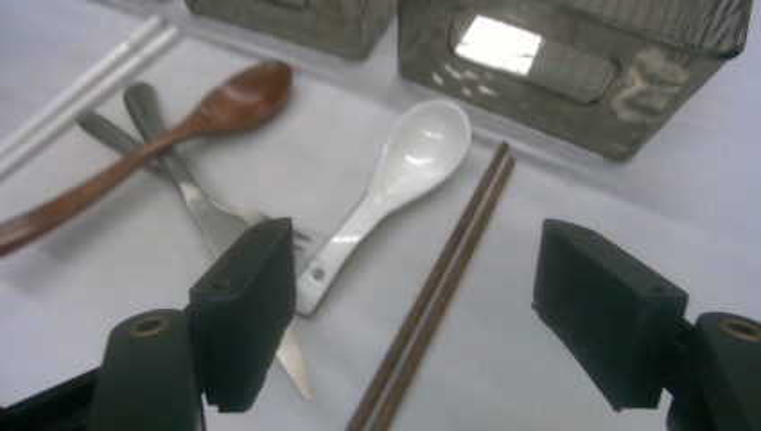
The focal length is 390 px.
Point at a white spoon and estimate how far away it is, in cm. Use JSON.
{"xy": [429, 139], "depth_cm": 21.3}
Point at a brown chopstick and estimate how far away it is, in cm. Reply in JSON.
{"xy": [379, 385], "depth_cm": 17.1}
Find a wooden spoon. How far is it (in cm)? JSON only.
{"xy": [241, 103], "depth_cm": 22.9}
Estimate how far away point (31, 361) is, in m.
0.182
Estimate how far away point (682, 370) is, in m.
0.063
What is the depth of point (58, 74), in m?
0.269
